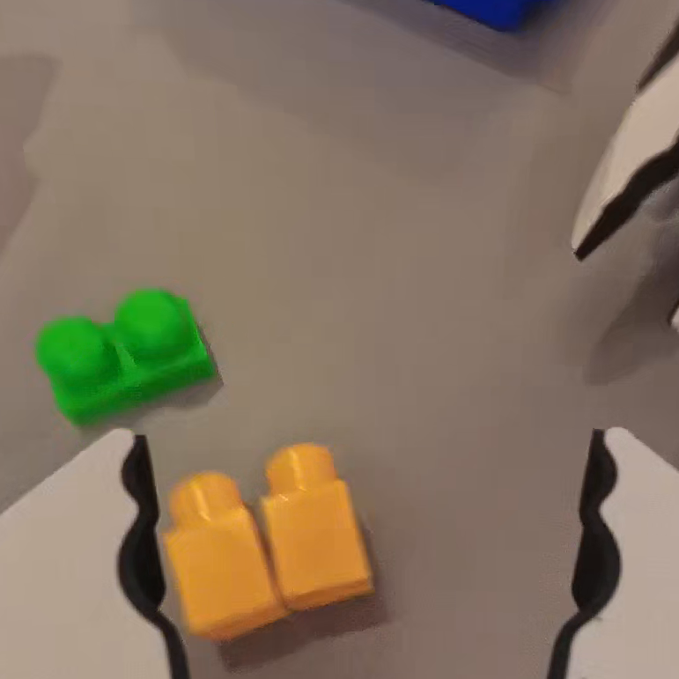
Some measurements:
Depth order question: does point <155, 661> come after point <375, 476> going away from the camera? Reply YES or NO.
NO

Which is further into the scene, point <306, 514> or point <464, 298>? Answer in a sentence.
Point <464, 298> sits farther back.

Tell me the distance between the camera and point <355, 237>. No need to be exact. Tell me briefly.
0.35 m or so.

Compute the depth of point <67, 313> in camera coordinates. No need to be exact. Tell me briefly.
0.34 m from the camera.

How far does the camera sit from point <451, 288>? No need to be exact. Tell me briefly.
About 0.33 m.

